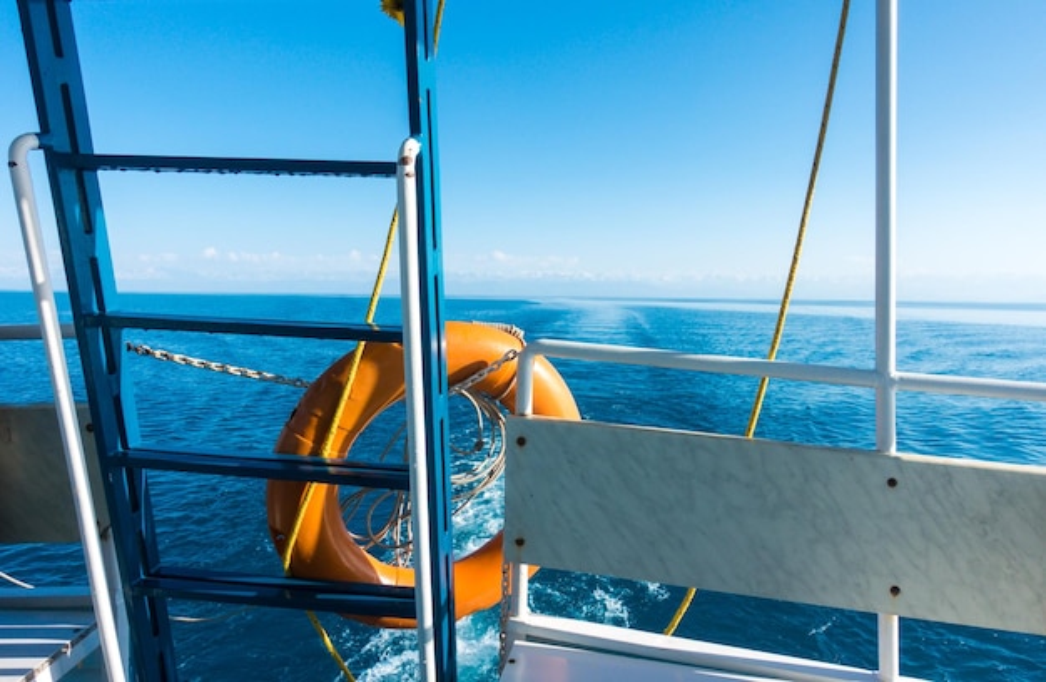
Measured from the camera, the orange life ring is one hundred forty-nine centimetres away.
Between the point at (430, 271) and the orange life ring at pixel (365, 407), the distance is fifty-four centimetres.
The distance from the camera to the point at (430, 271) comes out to one hundred five centimetres.
